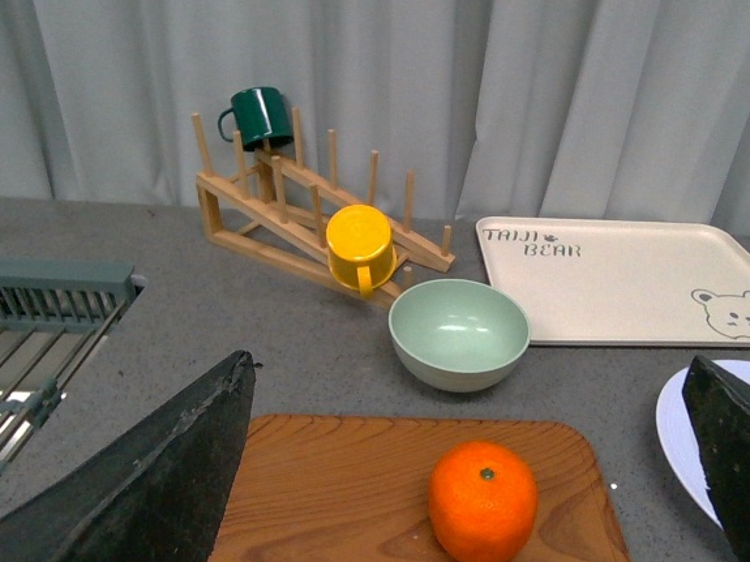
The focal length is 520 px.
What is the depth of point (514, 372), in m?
0.524
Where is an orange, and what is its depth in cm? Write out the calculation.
Position in the image: (483, 502)
Opposite edges: (428, 504), (538, 504)
Span in pixels = 538 - 428 = 110 px
Real span ≈ 7.0 cm
Depth = focal length · real span / span in pixels = 520 · 7.0 / 110 = 33.1 cm
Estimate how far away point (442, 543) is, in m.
0.340
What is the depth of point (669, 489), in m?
0.417
